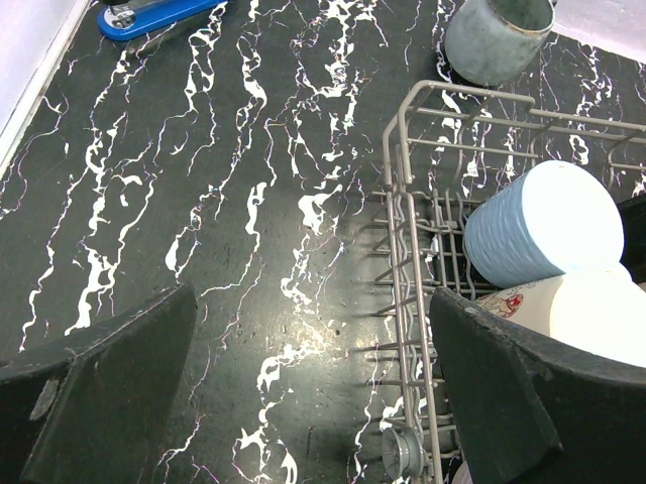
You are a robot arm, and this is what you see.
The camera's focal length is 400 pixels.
If horizontal pixel positions are counted from the image's left edge, is the cup's value larger or smaller than the gripper's?
Larger
To push the cup out of the shot without it ever being centred, should the camera turn right or left?
Left
